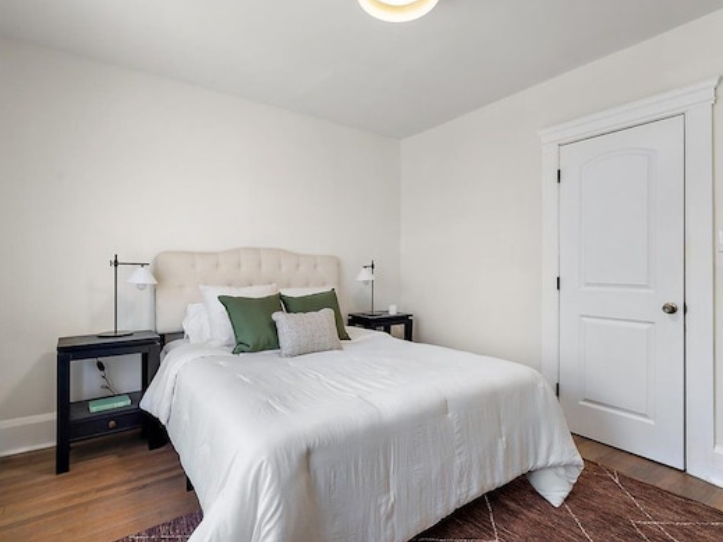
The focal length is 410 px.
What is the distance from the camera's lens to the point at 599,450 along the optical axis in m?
2.64

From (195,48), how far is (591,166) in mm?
2796

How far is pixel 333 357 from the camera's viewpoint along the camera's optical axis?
2.40 m

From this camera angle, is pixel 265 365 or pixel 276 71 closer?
pixel 265 365

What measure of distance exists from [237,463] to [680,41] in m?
3.22

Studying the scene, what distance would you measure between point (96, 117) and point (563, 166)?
3354 mm

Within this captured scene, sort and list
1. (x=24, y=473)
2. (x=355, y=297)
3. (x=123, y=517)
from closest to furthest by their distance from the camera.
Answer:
(x=123, y=517) → (x=24, y=473) → (x=355, y=297)

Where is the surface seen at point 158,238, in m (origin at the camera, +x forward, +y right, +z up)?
(3.09, -1.52, 0.24)

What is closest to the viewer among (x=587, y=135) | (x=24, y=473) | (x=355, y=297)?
(x=24, y=473)

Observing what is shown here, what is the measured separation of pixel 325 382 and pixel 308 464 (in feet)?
1.93

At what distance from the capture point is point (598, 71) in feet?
9.11

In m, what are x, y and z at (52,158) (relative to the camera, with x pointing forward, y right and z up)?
(2.75, -2.04, 0.75)

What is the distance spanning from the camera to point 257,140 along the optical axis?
3.58 m

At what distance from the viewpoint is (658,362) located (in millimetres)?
2475

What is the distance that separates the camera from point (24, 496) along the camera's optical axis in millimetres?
2105

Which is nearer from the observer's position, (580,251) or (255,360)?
(255,360)

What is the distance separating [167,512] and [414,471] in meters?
1.27

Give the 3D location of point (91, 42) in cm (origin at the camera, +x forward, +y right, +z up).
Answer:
(266, -173, 146)

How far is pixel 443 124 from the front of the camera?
13.2 ft

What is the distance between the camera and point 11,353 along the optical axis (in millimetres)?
2627

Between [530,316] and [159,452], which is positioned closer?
[159,452]

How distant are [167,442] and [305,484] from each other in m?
1.91

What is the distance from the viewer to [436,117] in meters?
3.87
